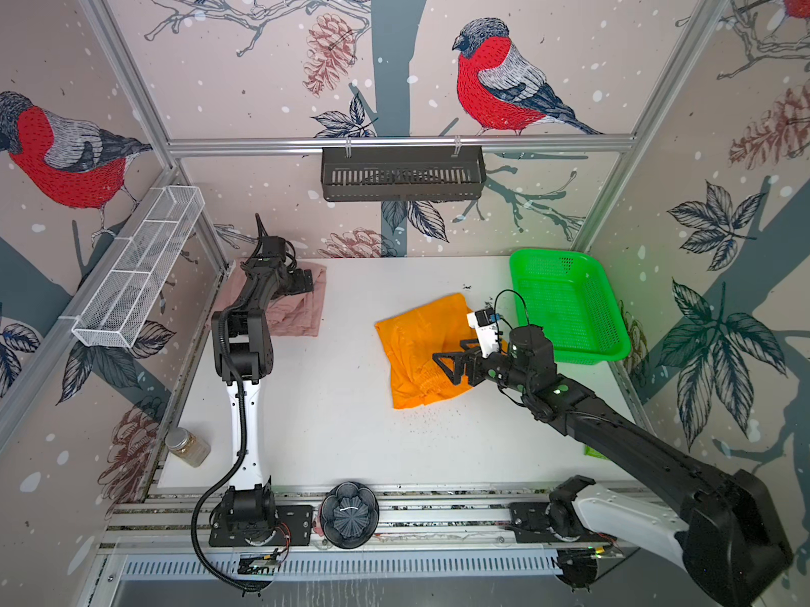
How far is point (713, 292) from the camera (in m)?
0.72
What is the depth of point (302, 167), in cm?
101.0
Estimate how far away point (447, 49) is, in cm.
81.4
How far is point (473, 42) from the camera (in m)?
0.81
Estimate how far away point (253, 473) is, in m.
0.66
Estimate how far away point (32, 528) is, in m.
0.59
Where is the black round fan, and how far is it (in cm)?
(350, 511), 75.2 cm
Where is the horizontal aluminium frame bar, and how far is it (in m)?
(178, 145), 0.929 m
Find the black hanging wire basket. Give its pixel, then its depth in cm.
(360, 176), 107.6 cm
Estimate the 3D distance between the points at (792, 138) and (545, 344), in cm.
50.1
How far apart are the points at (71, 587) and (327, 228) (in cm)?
98.5
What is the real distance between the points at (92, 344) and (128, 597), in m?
0.49
